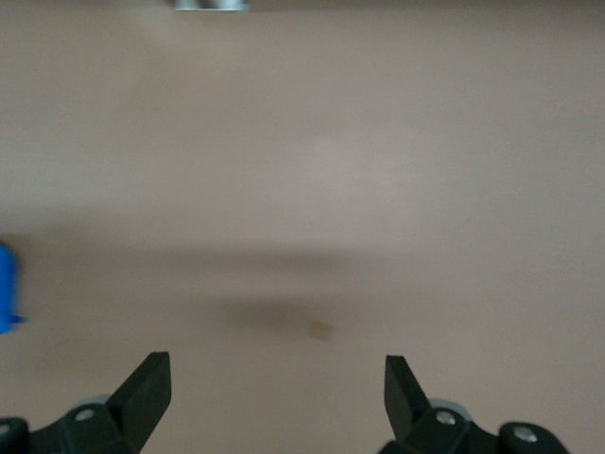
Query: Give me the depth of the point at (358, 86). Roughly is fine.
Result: 48 cm
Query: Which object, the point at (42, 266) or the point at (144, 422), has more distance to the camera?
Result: the point at (42, 266)
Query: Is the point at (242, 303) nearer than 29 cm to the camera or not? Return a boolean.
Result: false
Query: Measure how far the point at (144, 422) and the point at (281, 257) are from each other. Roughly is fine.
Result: 37 cm
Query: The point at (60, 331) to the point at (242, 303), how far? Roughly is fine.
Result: 26 cm
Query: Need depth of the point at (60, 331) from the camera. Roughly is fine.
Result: 51 cm
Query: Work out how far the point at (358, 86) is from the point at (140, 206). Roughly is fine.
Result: 33 cm
